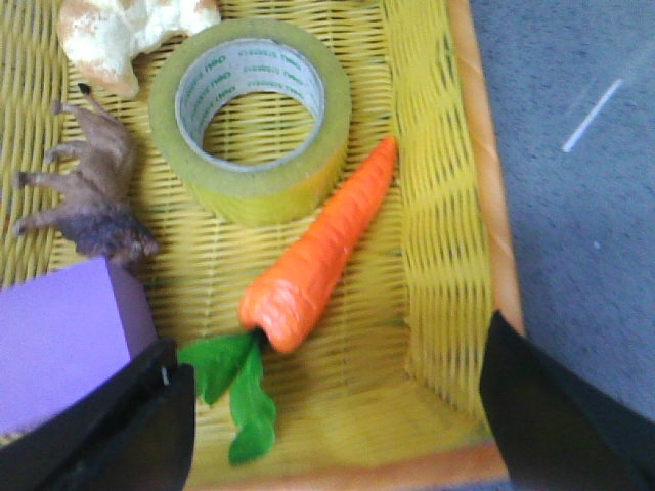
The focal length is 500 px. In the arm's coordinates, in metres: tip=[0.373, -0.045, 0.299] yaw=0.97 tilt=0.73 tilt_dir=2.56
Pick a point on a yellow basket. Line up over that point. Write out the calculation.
Yellow basket: at (376, 396)
Where the gripper would land: (342, 403)
Error right in the picture ~ 0.018 m
Error up in the picture ~ 0.002 m
Picture right, in the arm's axes = (cos(yaw), sin(yaw)) = (cos(0.97), sin(0.97)) = (0.565, 0.825)
Picture up, in the arm's axes = (-sin(yaw), cos(yaw)) = (-0.825, 0.565)
Move = error right * picture right + error up * picture up = 0.018 * (0.565, 0.825) + 0.002 * (-0.825, 0.565) = (0.009, 0.016) m
Target = tip + move = (0.373, -0.045) + (0.009, 0.016) = (0.382, -0.029) m
Distance to move = sqrt(0.009**2 + 0.016**2) = 0.018 m
Lined up already (within 0.02 m)? 0.018 < 0.02, so yes
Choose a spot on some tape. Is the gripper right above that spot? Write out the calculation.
Tape: at (235, 58)
Where the gripper would land: (342, 403)
Error right in the picture ~ -0.056 m
Error up in the picture ~ 0.191 m
Picture right, in the arm's axes = (cos(yaw), sin(yaw)) = (cos(0.97), sin(0.97)) = (0.565, 0.825)
Picture up, in the arm's axes = (-sin(yaw), cos(yaw)) = (-0.825, 0.565)
Move = error right * picture right + error up * picture up = -0.056 * (0.565, 0.825) + 0.191 * (-0.825, 0.565) = (-0.189, 0.062) m
Target = tip + move = (0.373, -0.045) + (-0.189, 0.062) = (0.184, 0.017) m
Distance to move = sqrt((-0.189)**2 + 0.062**2) = 0.199 m
Lined up (within 0.02 m)? 0.199 >= 0.02, so no
